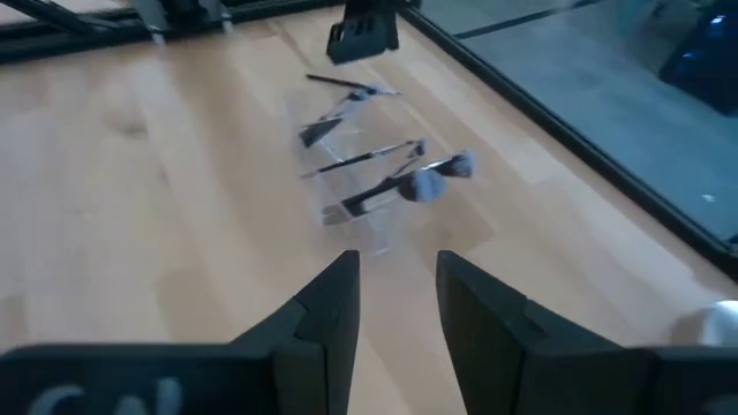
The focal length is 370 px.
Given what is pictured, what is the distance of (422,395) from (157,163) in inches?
14.95

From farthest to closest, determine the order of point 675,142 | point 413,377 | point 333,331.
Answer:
point 675,142 > point 413,377 > point 333,331

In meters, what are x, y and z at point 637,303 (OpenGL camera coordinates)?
(0.278, -0.099, -0.382)

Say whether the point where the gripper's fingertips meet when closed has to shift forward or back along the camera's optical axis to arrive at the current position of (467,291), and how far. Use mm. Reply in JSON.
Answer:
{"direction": "back", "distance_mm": 29}

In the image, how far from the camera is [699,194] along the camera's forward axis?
6.241ft

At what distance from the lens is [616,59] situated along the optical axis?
2703mm

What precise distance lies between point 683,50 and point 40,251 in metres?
3.479

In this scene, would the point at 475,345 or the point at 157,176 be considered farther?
the point at 157,176

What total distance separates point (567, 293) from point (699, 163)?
93.48 inches

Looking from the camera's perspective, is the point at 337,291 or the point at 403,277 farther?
the point at 403,277

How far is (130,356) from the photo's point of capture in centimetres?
3.5

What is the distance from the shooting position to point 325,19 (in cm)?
68.1

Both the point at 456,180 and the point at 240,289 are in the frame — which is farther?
the point at 456,180

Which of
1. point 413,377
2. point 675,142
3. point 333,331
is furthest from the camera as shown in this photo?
point 675,142

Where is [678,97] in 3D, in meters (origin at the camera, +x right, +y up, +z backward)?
(2.073, 0.740, -2.468)

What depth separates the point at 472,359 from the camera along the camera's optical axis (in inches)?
3.13

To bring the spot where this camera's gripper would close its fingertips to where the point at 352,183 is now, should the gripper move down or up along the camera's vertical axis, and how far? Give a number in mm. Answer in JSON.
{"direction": "up", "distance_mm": 47}

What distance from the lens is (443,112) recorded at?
54.7cm

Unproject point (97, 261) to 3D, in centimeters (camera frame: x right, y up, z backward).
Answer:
(-25.8, -5.0, -35.3)

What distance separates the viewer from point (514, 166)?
0.490 metres

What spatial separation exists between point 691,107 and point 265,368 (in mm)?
3243

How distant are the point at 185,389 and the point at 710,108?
334.5cm

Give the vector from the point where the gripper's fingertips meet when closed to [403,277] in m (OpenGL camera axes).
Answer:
(0.024, -0.051, -0.266)

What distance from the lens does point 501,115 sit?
0.555 metres

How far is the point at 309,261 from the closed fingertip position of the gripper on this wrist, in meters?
0.278

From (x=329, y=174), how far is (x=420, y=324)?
0.669ft

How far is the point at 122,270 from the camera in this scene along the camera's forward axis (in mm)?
350
